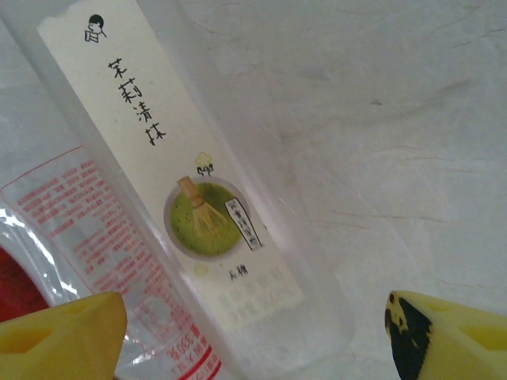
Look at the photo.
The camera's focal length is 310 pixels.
| fingertips to the red-printed bottle seen at (63, 237) along approach axis | 0.022 metres |
| the red-printed bottle seen at (63, 237) horizontal offset from tool tip | left by 0.067 metres |
